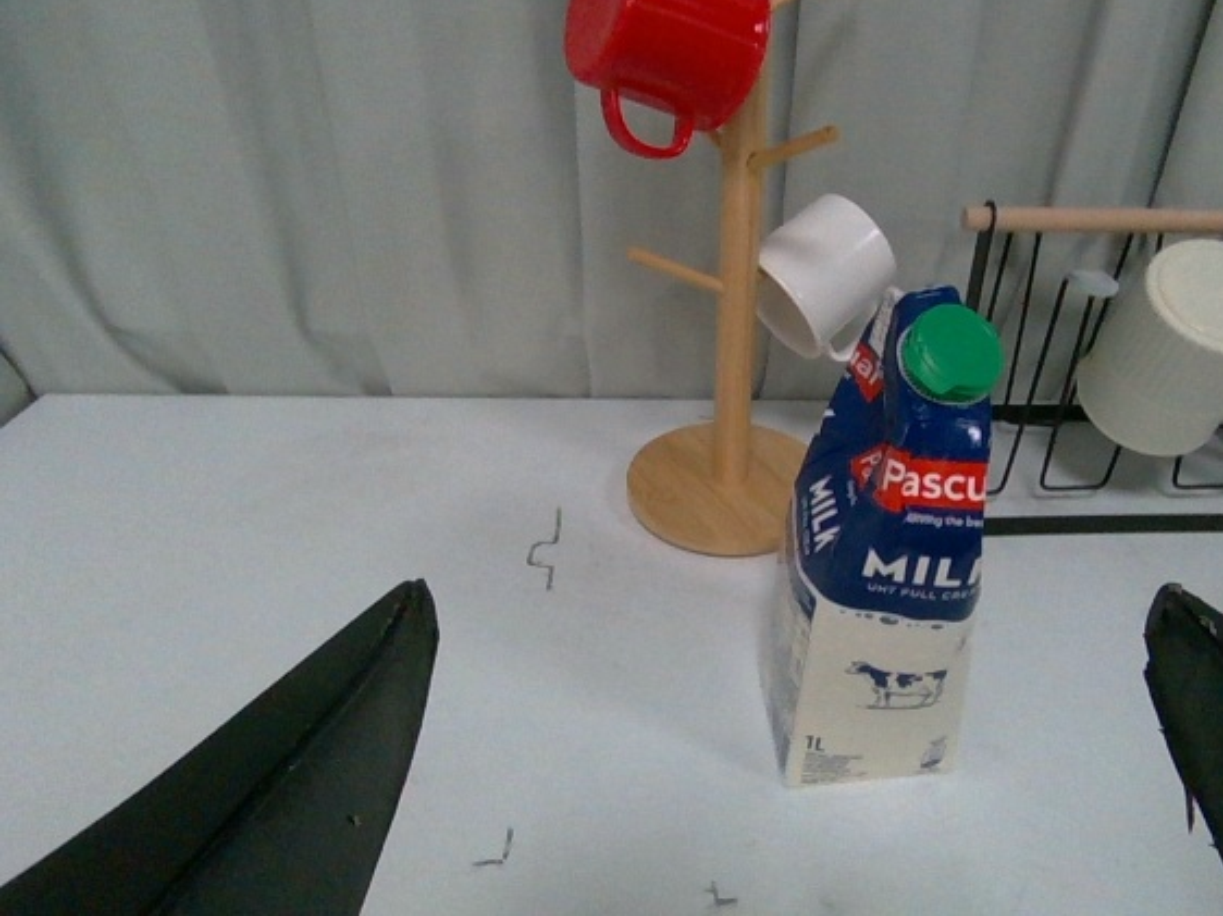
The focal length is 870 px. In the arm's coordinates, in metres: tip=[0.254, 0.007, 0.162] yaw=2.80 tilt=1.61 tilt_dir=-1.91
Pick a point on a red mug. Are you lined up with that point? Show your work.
Red mug: at (664, 22)
Where the gripper would land if it went straight down: below the image
Gap right in the image: about -0.023 m
Gap up in the image: about 0.306 m
Image right, in the arm's axes = (cos(yaw), sin(yaw)) = (cos(2.80), sin(2.80)) = (-0.942, 0.335)
Image up, in the arm's axes = (-sin(yaw), cos(yaw)) = (-0.335, -0.942)
Move = gap right * image right + gap up * image up = -0.023 * (-0.942, 0.335) + 0.306 * (-0.335, -0.942) = (-0.081, -0.296) m
Target = tip + move = (0.254, 0.007) + (-0.081, -0.296) = (0.173, -0.289) m
Distance to move = sqrt((-0.081)^2 + (-0.296)^2) = 0.307 m
Lined up (within 0.02 m)? 0.307 >= 0.02, so no
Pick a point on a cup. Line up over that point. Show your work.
Cup: at (1191, 338)
Where the gripper would land if it went straight down: below the image
Gap right in the image: about 0.233 m
Gap up in the image: about 0.305 m
Image right, in the arm's axes = (cos(yaw), sin(yaw)) = (cos(2.80), sin(2.80)) = (-0.942, 0.335)
Image up, in the arm's axes = (-sin(yaw), cos(yaw)) = (-0.335, -0.942)
Move = gap right * image right + gap up * image up = 0.233 * (-0.942, 0.335) + 0.305 * (-0.335, -0.942) = (-0.322, -0.209) m
Target = tip + move = (0.254, 0.007) + (-0.322, -0.209) = (-0.068, -0.202) m
Distance to move = sqrt((-0.322)^2 + (-0.209)^2) = 0.384 m
Lined up to begin with (within 0.02 m)? 0.384 >= 0.02, so no
